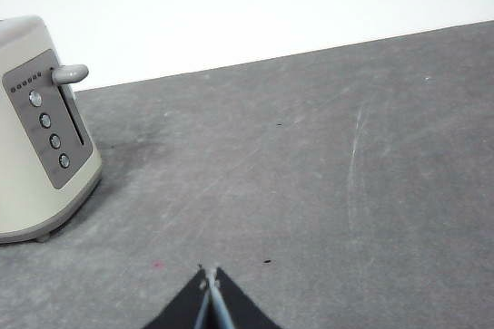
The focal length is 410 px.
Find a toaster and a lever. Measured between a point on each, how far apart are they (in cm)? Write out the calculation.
Toaster: at (8, 158), depth ≈ 34.0 cm
Lever: at (64, 74), depth ≈ 36.9 cm
Difference in the image plane ≈ 8.6 cm
Depth difference = 36.9 - 34.0 = 2.9 cm
Total distance = sqrt(difference in the image plane^2 + depth difference^2) = sqrt(8.6^2 + 2.9^2) = 9.1 cm
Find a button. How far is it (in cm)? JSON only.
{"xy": [34, 96], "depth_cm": 35.4}
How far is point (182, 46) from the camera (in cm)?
72.7
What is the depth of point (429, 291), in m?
0.254
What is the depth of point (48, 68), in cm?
37.2
